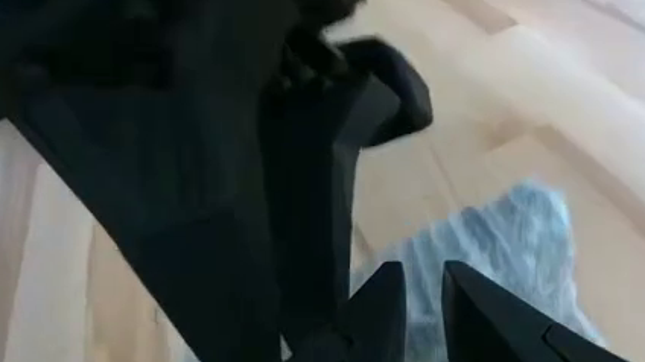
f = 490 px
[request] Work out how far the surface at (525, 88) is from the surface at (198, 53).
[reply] approx. 0.235 meters
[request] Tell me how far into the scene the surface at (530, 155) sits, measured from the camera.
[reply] approx. 0.241 meters
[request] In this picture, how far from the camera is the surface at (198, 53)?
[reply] approx. 0.090 meters
